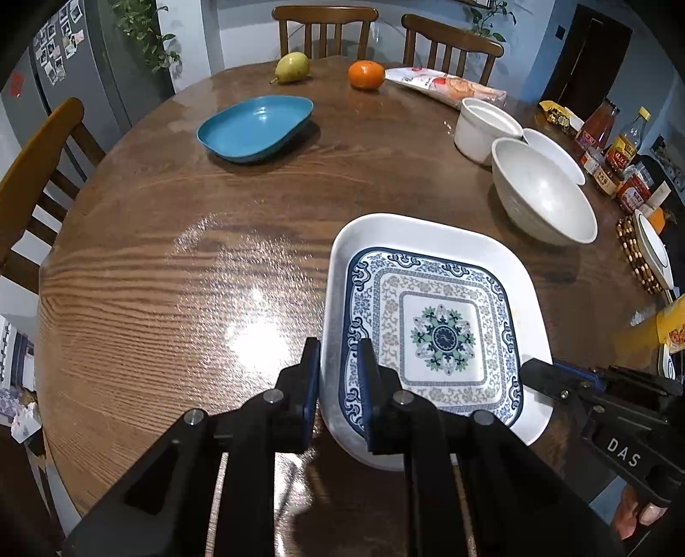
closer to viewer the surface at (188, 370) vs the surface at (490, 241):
surface at (188, 370)
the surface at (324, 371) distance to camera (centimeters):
11.5
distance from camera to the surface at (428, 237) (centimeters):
17.0
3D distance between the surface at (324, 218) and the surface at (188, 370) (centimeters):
15.6
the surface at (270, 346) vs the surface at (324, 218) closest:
surface at (270, 346)
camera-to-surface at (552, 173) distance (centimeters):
21.9
